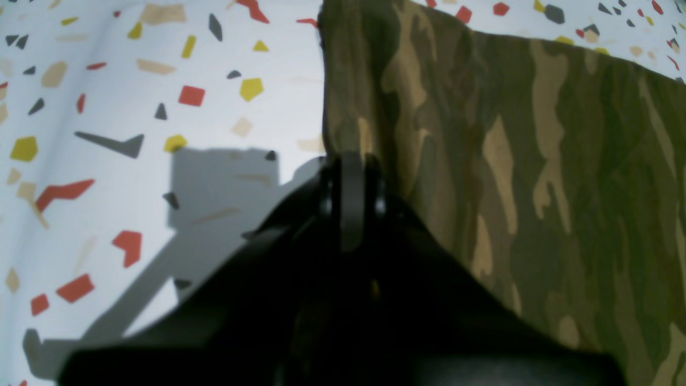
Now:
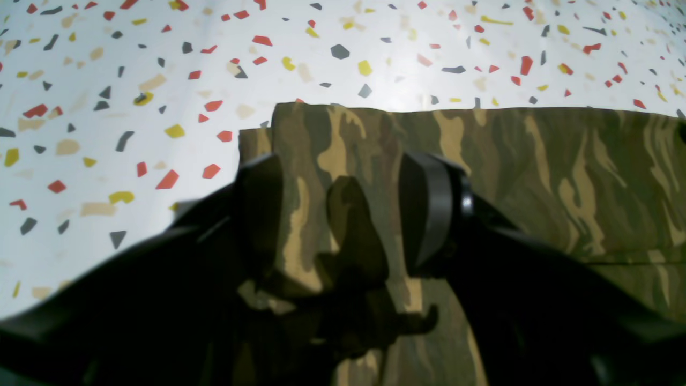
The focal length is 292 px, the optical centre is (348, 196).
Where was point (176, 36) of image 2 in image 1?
out of view
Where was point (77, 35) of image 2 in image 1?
out of view
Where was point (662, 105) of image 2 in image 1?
out of view
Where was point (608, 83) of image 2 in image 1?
out of view
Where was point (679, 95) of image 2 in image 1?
out of view
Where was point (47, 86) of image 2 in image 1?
out of view
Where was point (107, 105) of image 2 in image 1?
out of view
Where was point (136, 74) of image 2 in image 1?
out of view
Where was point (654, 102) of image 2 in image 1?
out of view
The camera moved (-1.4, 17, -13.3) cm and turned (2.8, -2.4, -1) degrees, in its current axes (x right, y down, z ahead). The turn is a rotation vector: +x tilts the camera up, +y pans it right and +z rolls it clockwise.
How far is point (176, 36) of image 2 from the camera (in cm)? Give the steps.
Same point in image 1: out of view, so can't triangulate
Estimated depth ≈ 20.9 cm
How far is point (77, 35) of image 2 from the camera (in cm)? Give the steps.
Same point in image 1: out of view, so can't triangulate
Estimated depth ≈ 20.1 cm
